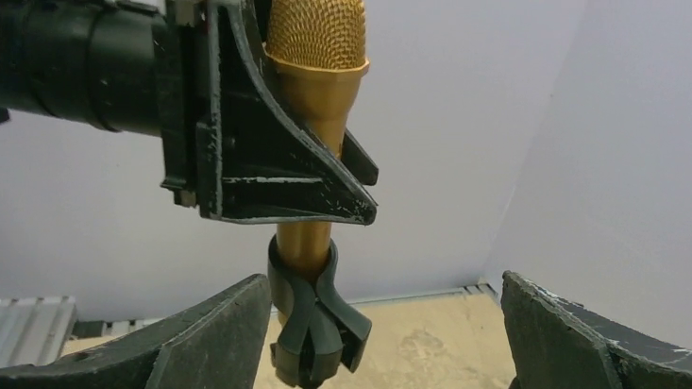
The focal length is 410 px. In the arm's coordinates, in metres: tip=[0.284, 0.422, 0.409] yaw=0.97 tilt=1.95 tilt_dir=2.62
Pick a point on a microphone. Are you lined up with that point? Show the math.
Microphone: pixel (314, 46)
Where the gripper would land if it went straight down: below the image
Gap right in the image ~ -0.045 m
Gap up in the image ~ 0.062 m
Image right, in the arm's axes = (cos(yaw), sin(yaw)) = (cos(0.97), sin(0.97)) = (0.565, 0.825)
Image up, in the arm's axes = (-sin(yaw), cos(yaw)) = (-0.825, 0.565)
Move = gap right * image right + gap up * image up = -0.045 * (0.565, 0.825) + 0.062 * (-0.825, 0.565) = (-0.077, -0.002) m
New position = tip + move = (0.284, 0.422) + (-0.077, -0.002) = (0.207, 0.420) m
Length of the move = sqrt((-0.077)**2 + (-0.002)**2) = 0.077 m
Lined up (within 0.02 m)? 0.077 >= 0.02, so no
